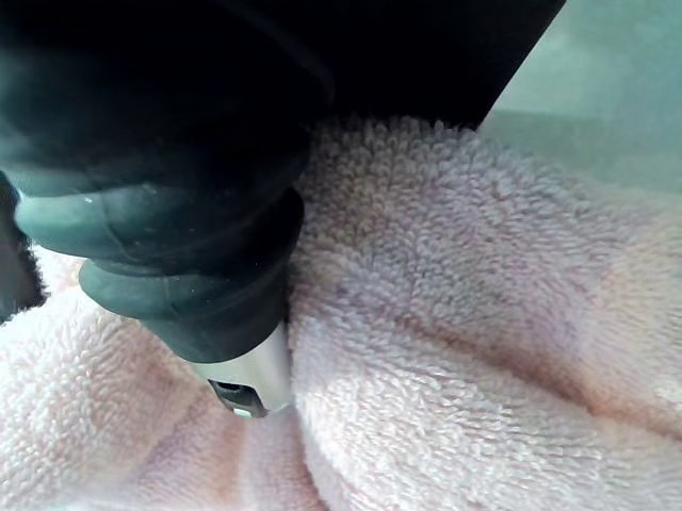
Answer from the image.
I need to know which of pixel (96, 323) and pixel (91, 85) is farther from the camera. Pixel (96, 323) is further away.
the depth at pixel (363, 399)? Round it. That's 3 in.
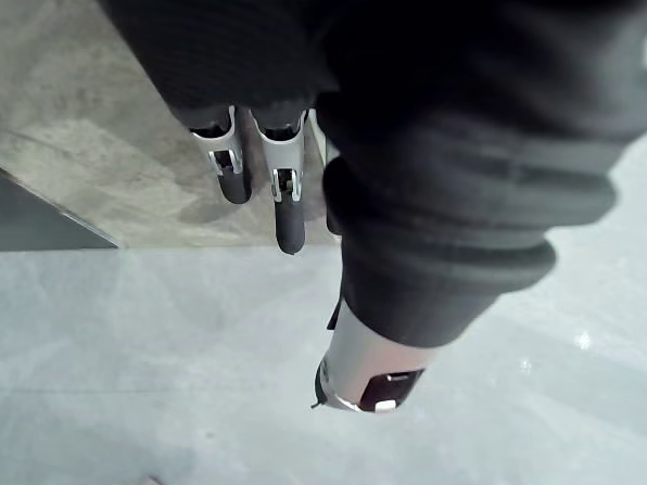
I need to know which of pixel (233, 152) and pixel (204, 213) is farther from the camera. Pixel (204, 213) is further away.
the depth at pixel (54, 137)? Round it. That's 5 in.
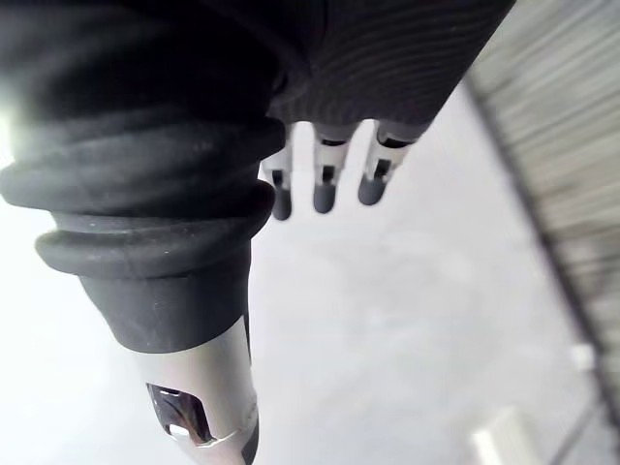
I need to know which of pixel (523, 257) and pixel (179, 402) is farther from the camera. Pixel (523, 257) is further away.
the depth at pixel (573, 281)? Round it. That's 21 in.
